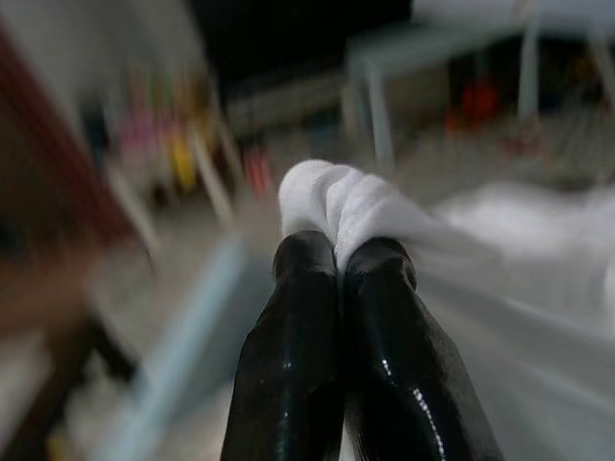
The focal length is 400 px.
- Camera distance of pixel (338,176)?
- 10.8 centimeters
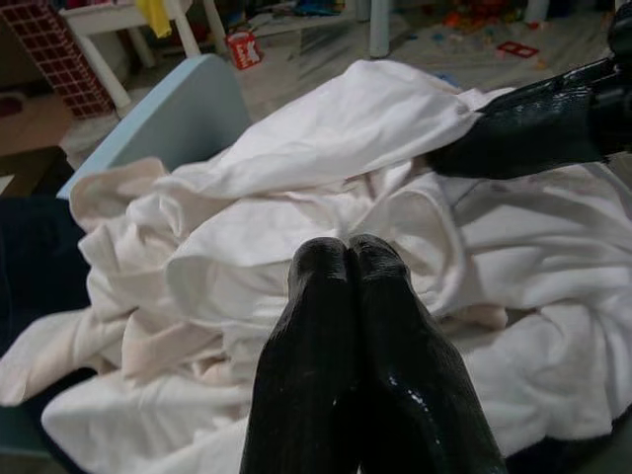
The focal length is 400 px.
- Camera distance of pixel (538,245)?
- 18.8 centimeters
